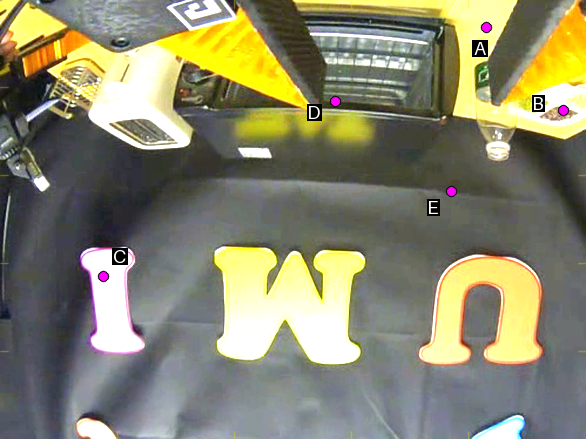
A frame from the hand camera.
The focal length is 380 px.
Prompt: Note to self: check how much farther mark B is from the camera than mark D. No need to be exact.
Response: From the viewpoint, mark B is farther than mark D by approximately 156 millimeters.

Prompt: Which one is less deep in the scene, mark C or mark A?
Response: Out of mark C and mark A, closest to the camera is mark A.

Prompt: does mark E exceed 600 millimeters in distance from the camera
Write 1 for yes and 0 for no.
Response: 1

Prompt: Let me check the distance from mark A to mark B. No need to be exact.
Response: The actual distance between mark A and mark B is close to 288 millimeters.

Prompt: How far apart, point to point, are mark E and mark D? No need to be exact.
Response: The segment joining mark E and mark D has a length of 496 millimeters.

